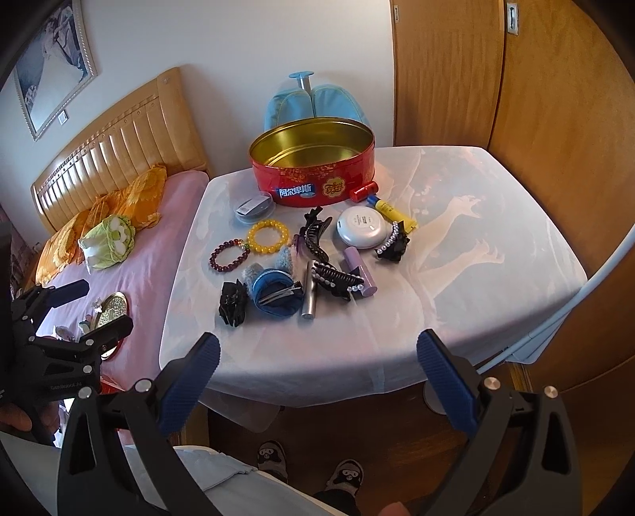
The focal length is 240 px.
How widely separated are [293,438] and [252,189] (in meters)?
0.91

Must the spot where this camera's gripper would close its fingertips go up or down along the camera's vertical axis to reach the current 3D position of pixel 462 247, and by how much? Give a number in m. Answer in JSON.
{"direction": "up", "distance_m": 0.063}

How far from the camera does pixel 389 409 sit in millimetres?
816

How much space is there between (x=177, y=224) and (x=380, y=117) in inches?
46.04

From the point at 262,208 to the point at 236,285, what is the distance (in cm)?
15.7

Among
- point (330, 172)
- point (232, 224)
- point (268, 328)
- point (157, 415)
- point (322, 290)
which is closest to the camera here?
point (157, 415)

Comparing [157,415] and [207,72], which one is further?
[207,72]

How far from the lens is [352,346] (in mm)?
279

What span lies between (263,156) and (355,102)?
0.54 m

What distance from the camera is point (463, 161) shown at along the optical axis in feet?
1.65

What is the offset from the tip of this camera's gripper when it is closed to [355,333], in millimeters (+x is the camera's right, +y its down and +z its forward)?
(42, 49, 159)

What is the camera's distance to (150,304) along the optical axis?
64.2 cm

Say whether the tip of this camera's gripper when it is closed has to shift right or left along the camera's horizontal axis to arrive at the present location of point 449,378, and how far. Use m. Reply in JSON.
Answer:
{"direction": "right", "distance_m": 0.049}

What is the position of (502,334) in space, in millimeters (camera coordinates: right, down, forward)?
(266, 103, 272)

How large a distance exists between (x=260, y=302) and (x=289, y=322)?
47 millimetres

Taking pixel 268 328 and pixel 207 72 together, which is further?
pixel 207 72

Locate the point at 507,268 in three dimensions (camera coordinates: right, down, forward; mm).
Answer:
(302, 7, 308)

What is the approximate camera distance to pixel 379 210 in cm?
40.8

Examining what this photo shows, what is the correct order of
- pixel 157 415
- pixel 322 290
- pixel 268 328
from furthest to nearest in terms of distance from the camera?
pixel 322 290 → pixel 268 328 → pixel 157 415

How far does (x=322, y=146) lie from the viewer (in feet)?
1.93

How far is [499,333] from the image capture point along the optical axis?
0.872 feet

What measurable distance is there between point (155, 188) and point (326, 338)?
1164mm

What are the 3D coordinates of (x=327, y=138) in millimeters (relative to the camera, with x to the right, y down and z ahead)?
(17, -326, 572)

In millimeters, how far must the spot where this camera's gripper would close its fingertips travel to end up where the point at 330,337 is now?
170

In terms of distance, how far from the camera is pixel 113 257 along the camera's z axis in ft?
2.43

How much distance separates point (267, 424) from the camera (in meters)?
0.59

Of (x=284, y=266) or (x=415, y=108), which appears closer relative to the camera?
(x=284, y=266)
